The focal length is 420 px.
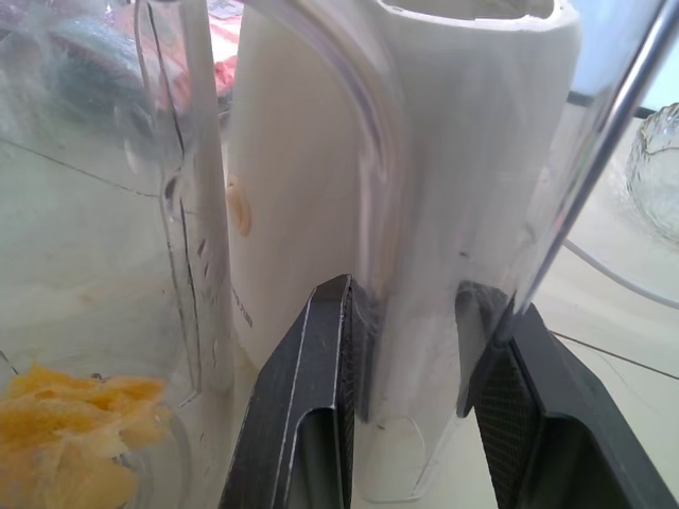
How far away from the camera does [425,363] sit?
0.081 m

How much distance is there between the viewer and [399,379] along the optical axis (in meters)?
0.085

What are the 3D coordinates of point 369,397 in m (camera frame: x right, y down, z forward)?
(0.008, 0.030, 0.090)

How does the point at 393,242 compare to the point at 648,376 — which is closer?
the point at 393,242

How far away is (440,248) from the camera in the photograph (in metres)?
0.072

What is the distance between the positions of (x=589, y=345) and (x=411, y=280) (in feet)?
0.636

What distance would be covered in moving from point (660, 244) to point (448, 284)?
312 mm

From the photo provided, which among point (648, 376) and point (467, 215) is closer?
point (467, 215)

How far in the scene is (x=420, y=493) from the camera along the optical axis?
11.2 centimetres

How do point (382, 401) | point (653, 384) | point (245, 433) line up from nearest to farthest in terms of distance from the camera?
point (245, 433)
point (382, 401)
point (653, 384)

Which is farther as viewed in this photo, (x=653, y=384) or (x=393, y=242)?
(x=653, y=384)

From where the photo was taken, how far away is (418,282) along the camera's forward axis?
2.92 inches

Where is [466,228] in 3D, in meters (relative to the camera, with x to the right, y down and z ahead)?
(0.022, -0.004, 0.071)

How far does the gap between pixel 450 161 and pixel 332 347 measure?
0.116ft

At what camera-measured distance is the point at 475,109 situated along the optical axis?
0.064m

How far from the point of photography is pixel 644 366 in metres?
0.216

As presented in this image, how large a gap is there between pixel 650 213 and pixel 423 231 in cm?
33.9

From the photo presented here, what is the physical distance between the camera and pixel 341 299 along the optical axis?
0.079 meters

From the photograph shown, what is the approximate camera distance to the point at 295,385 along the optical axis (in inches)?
2.46

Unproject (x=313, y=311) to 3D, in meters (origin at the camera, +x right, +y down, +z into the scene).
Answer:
(-0.004, 0.010, 0.075)

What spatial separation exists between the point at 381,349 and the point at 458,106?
1.80 inches

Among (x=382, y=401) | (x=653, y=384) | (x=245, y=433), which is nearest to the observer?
(x=245, y=433)
